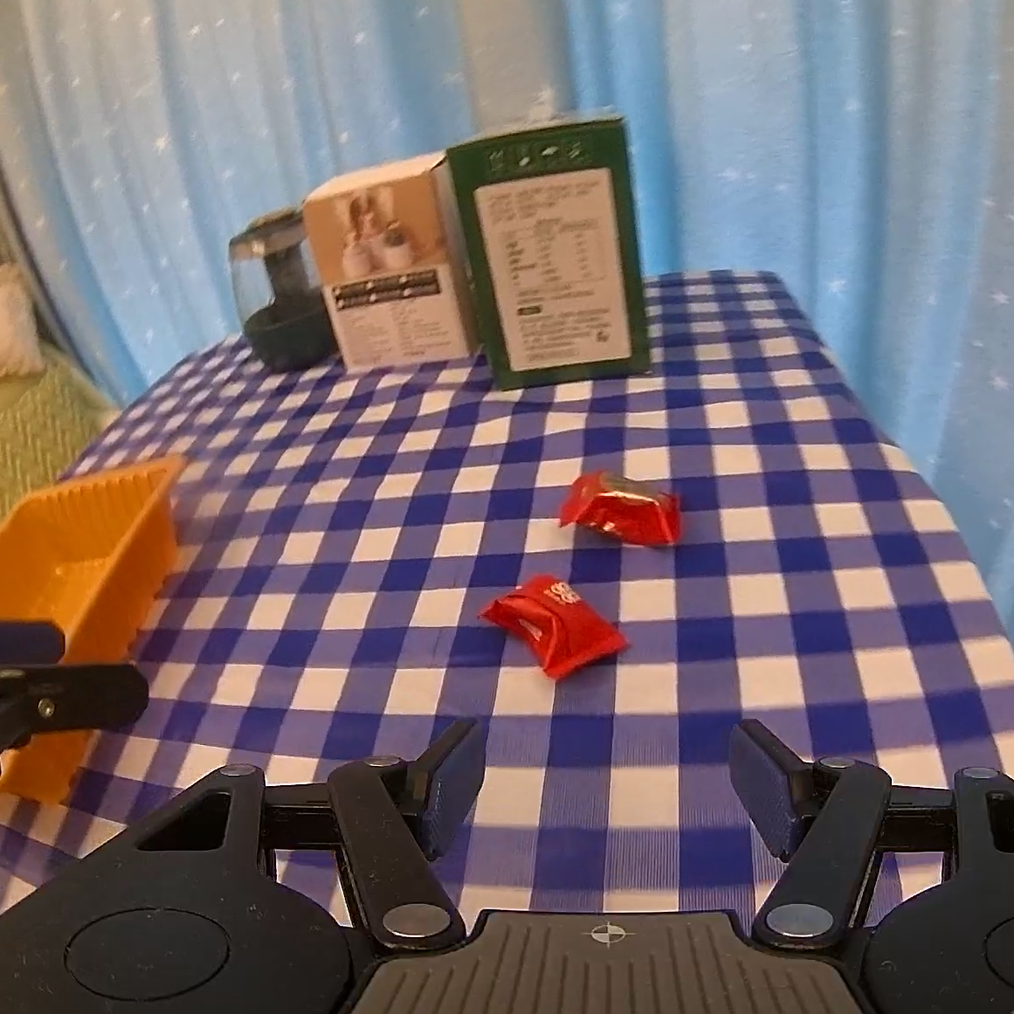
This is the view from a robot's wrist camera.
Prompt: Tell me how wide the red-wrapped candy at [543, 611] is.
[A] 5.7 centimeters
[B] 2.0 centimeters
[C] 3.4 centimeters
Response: [C]

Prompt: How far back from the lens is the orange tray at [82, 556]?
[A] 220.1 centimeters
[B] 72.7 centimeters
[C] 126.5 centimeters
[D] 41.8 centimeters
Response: [D]

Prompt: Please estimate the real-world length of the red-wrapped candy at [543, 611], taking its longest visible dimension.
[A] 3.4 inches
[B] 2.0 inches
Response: [B]

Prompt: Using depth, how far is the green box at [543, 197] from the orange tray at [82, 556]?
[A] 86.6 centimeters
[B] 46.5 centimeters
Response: [B]

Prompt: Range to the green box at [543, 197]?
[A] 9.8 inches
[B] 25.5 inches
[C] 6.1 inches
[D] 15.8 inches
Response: [D]

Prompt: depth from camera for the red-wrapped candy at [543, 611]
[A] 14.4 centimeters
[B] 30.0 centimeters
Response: [B]

